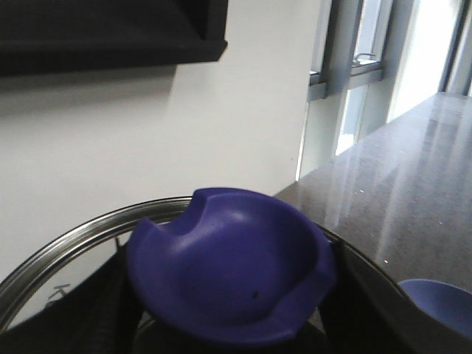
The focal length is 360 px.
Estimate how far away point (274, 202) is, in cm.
13.5
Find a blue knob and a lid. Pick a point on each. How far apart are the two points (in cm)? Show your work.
Blue knob: pixel (229, 279), depth ≈ 11.4 cm
Lid: pixel (74, 236), depth ≈ 18.3 cm
Difference across the image ≈ 7.9 cm
Depth difference = 18.3 - 11.4 = 6.9 cm
Straight-line distance = √(difference across the image² + depth difference²) = √(7.9² + 6.9²) = 10.5 cm
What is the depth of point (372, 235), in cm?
67.2
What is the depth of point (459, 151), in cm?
114.5
